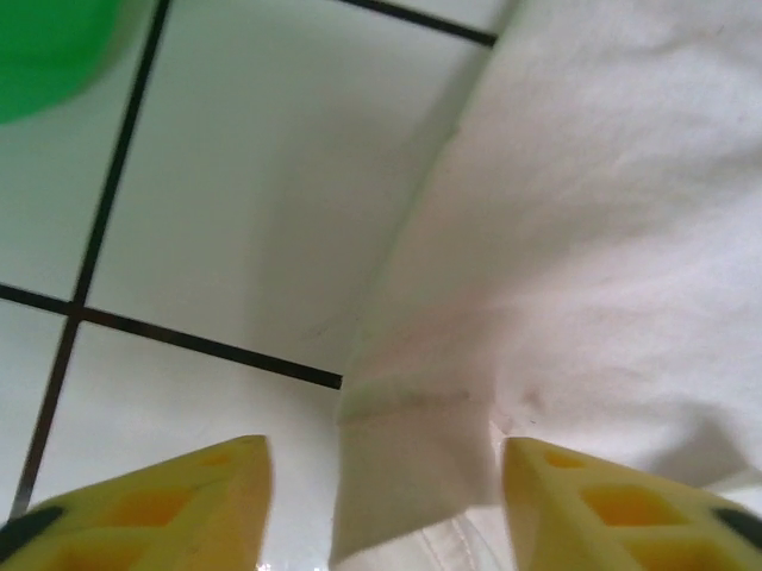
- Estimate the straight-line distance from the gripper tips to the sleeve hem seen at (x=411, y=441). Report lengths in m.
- 0.027 meters
